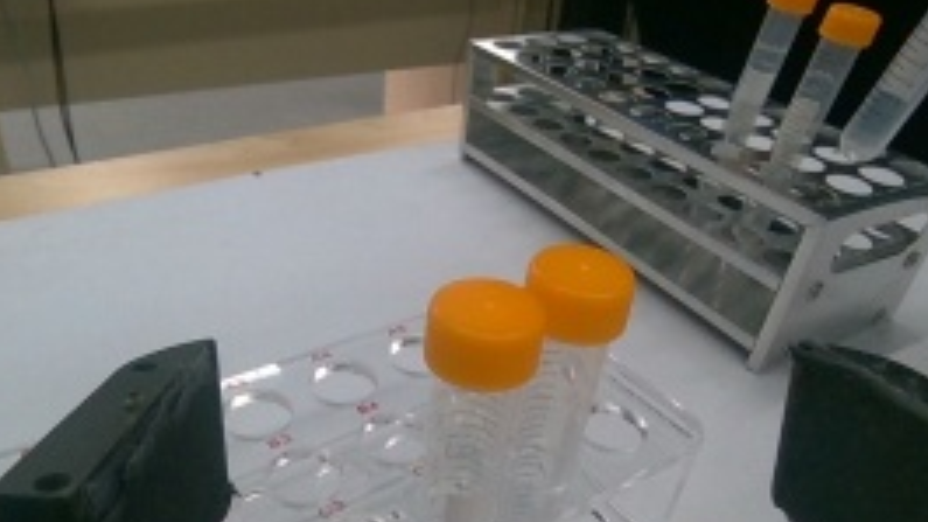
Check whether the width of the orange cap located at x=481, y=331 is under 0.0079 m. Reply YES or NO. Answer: NO
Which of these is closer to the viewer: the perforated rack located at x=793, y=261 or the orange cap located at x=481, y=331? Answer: the orange cap
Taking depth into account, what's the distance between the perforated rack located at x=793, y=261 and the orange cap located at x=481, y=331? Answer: 0.222 m
